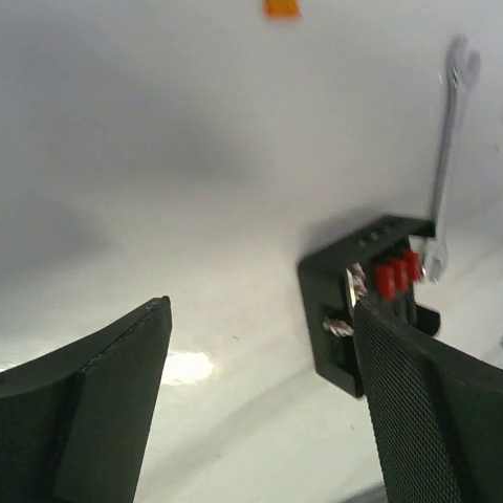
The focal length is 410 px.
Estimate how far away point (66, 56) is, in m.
0.148
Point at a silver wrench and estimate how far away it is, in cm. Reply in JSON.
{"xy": [463, 67], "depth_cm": 28.8}
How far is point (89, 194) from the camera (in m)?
0.162
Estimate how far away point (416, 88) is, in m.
0.266
